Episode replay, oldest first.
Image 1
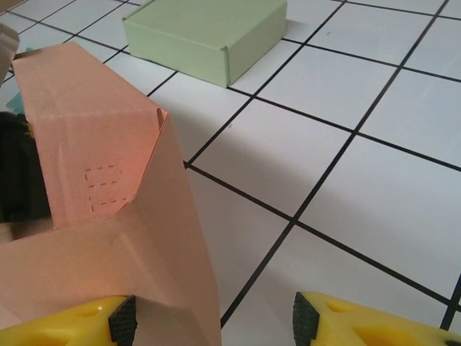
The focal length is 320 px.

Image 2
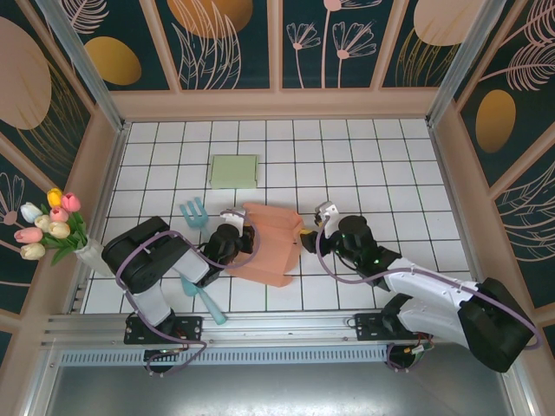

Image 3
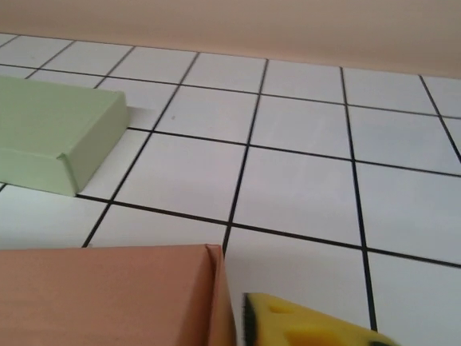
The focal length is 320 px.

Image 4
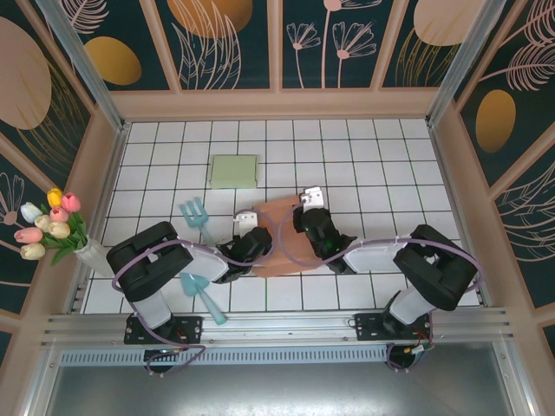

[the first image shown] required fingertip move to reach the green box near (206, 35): 0.3 cm to the left / 7.4 cm up / 27.6 cm forward
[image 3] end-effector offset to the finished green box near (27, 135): 14.8 cm to the left / 0.1 cm up / 18.2 cm forward
